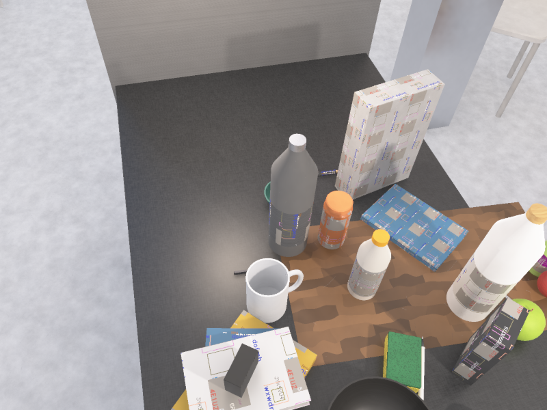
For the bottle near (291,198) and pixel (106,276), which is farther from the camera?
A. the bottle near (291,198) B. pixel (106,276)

B. pixel (106,276)

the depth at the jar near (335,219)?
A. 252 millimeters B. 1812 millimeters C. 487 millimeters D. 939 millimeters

D. 939 millimeters

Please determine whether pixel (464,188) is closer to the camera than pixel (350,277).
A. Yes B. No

B. No

